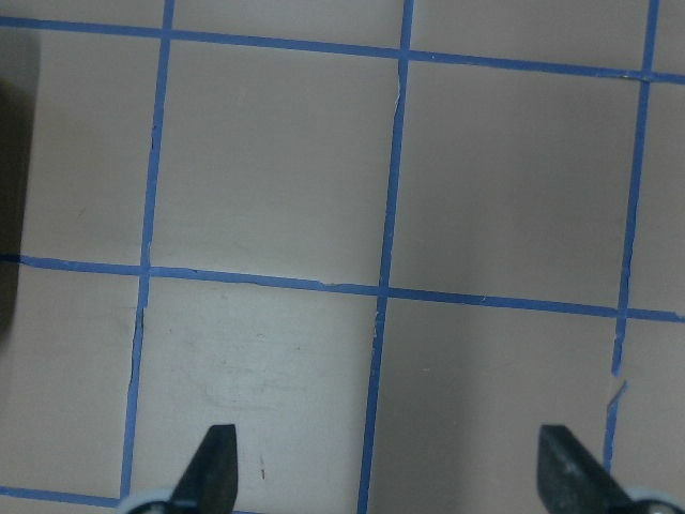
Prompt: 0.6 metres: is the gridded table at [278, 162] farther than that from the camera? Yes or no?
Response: no

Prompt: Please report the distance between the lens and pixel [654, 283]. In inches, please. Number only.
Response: 19.6

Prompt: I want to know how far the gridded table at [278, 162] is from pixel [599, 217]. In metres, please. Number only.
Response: 0.326

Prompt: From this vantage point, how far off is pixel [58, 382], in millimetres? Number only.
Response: 498

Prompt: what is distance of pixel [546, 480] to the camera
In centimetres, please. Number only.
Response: 14.0

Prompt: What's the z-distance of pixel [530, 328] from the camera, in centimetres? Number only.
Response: 49.7

